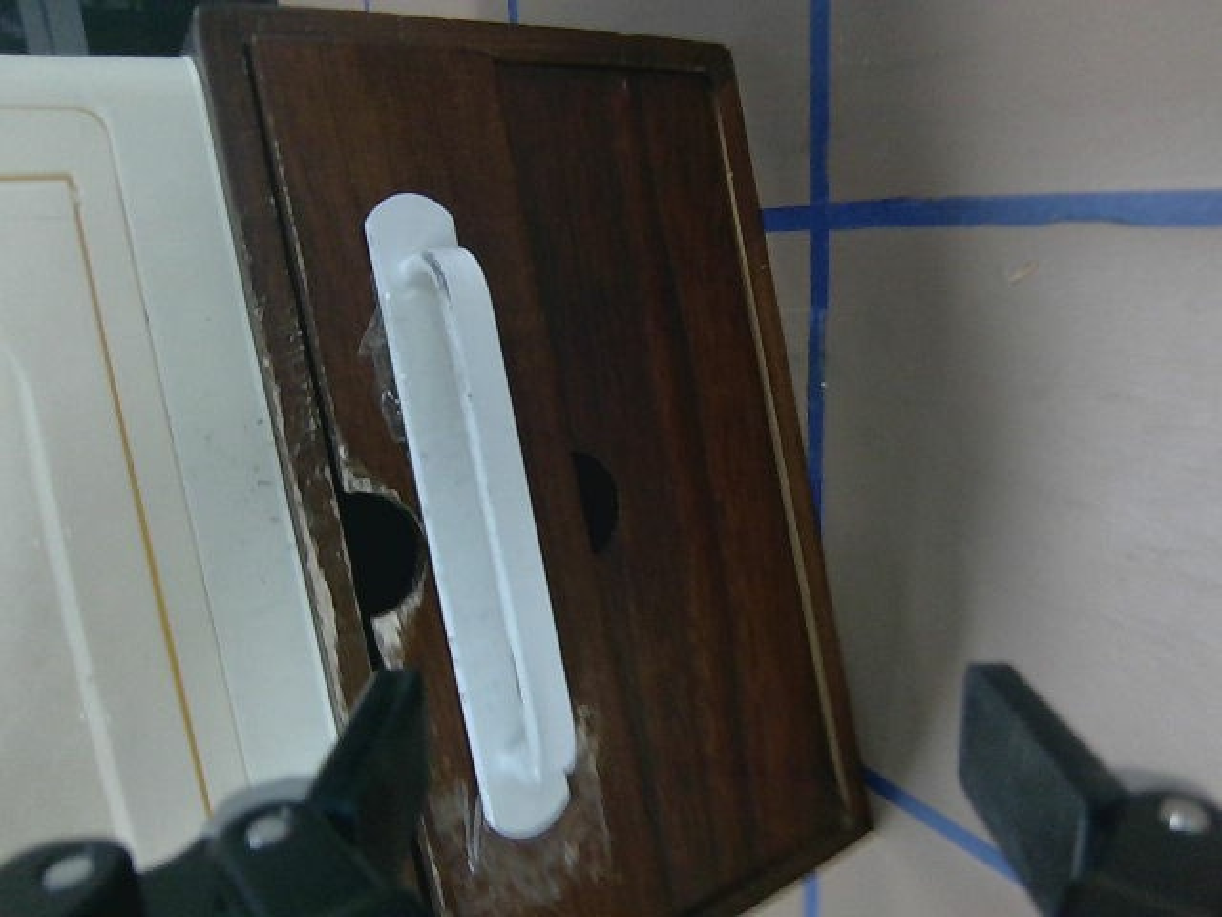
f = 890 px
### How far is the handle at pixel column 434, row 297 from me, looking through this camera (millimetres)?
272

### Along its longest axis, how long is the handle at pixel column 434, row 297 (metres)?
0.209

